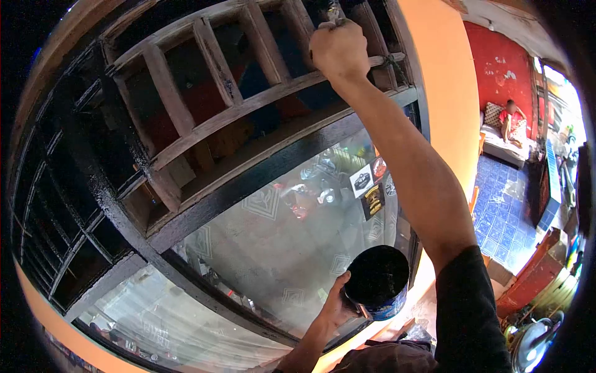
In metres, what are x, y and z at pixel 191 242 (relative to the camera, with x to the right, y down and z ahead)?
(-0.217, 0.107, 0.335)

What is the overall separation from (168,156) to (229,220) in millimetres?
205

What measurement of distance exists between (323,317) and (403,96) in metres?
0.515

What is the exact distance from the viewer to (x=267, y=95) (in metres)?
0.231

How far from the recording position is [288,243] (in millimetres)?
463

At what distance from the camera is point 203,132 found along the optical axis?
0.712 ft

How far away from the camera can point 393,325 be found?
121.0 cm

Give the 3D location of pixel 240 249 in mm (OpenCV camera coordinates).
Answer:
(-131, 137, 410)

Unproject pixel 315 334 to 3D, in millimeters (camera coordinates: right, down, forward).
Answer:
(38, 316, 330)

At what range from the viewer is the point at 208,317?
440 millimetres

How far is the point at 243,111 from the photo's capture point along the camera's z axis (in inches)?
8.99

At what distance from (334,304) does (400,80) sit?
504 mm

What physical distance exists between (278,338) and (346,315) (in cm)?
27.4

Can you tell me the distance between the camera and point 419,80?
339 millimetres

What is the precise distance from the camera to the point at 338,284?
370 millimetres

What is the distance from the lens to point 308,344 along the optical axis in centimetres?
32.0
